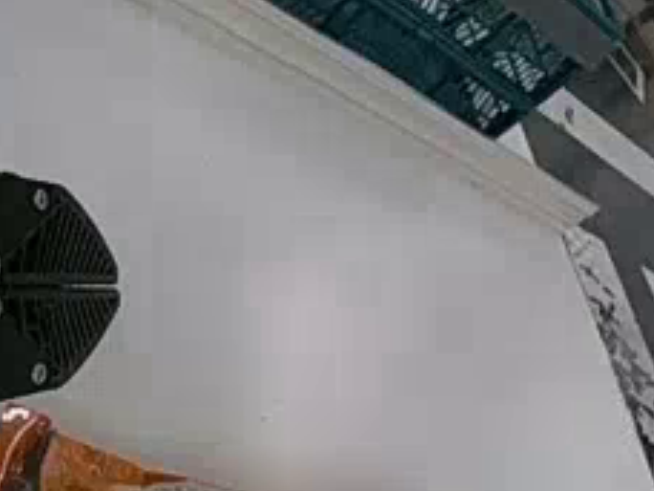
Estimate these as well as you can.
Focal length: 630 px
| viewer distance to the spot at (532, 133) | 126.3 in |
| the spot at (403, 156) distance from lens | 20.2 in |
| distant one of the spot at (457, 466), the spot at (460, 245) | the spot at (460, 245) |
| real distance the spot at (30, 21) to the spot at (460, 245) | 13.1 in |
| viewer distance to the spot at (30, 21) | 13.1 in |
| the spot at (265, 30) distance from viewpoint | 17.1 in |
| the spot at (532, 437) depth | 16.6 in |
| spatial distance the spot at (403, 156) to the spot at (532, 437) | 9.3 in |
